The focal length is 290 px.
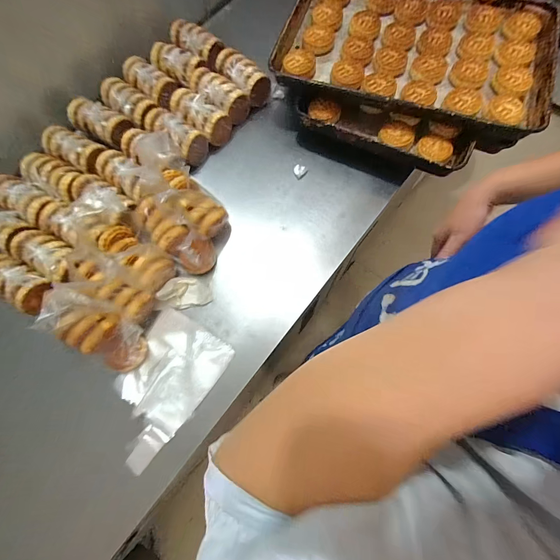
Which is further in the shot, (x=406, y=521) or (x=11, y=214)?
(x=11, y=214)

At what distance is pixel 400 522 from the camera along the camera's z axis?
138 millimetres

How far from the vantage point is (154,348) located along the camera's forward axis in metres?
0.589

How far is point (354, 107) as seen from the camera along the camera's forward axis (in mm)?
692

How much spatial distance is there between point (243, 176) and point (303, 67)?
28.2 cm

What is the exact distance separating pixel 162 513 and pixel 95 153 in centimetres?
133.3

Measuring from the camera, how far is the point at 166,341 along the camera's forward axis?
593 mm

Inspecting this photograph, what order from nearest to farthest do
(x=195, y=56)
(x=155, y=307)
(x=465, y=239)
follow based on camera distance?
(x=465, y=239), (x=155, y=307), (x=195, y=56)

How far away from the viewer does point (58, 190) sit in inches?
25.74

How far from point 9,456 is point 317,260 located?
84.1 cm

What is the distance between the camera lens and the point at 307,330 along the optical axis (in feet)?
4.541

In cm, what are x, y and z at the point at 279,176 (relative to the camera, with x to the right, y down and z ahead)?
(0.0, -25.7, 71.6)

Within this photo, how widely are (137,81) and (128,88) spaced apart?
30mm

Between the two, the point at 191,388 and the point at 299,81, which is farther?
the point at 299,81

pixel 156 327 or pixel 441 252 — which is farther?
pixel 156 327

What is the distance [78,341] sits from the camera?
53.7 centimetres

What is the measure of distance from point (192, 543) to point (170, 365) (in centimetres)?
113.4

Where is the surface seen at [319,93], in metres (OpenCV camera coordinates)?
(0.092, -0.429, 0.666)

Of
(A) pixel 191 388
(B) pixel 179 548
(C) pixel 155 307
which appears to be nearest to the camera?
(A) pixel 191 388

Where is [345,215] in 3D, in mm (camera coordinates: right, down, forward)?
(156, -152, 682)

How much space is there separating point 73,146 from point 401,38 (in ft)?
2.663

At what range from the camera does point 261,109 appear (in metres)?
0.787

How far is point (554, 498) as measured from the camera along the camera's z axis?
0.132 m
